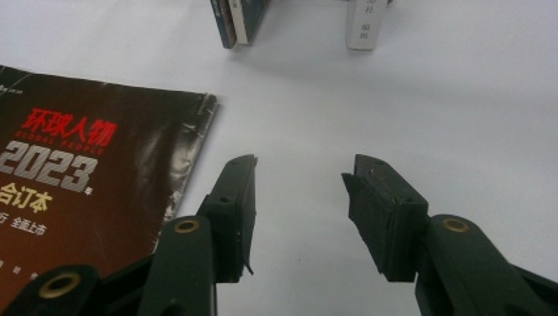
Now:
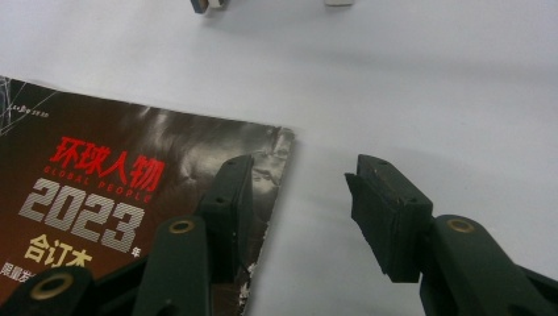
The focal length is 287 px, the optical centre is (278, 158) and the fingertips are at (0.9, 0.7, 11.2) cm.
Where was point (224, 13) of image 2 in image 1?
[250, 49]
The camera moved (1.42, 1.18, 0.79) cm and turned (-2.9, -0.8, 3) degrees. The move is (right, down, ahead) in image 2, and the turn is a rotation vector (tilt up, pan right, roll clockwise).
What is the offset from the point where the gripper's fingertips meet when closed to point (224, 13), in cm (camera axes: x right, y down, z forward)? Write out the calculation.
Same point in image 1: (250, 49)
Lens distortion: small
Corrected for the turn = (250, 49) rotated by (2.9, 0.8, -3) degrees = (247, 34)
Disparity in x = 247 - 224 = 23 px
Pixels from centre = 247 - 278 = -31 px
Depth = (focal length * move right - pixels from centre * move ahead) / disparity = (287 * 1.42 - (-31) * 0.79) / 23 = (407.54 - (-24.49)) / 23 = 432.03 / 23 = 18.8 cm
Right of the camera = (x - centre x) * depth / focal length = (224 - 278) * 18.8 / 287 = -3.5 cm
Down from the camera = (y - centre y) * depth / focal length = (13 - 158) * 18.8 / 287 = -9.5 cm
Offset = (right, down, depth) - fingertips = (-3.5, -9.5, 18.8) - (0.9, 0.7, 11.2) = (-4.4, -10.2, 7.6) cm
Would the fingertips close on that exact spot? no
